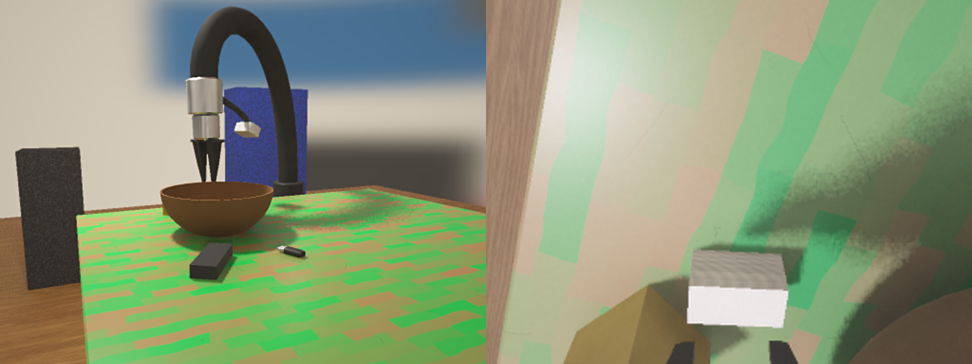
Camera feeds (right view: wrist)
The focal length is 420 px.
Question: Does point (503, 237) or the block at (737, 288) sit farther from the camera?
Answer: Point (503, 237)

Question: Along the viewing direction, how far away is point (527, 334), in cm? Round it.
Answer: 21 cm

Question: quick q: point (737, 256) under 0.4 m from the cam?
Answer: Yep

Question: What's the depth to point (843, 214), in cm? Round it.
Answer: 18 cm

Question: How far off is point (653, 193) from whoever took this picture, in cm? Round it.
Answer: 18 cm

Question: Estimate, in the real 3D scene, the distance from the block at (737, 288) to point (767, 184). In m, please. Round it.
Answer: 0.04 m

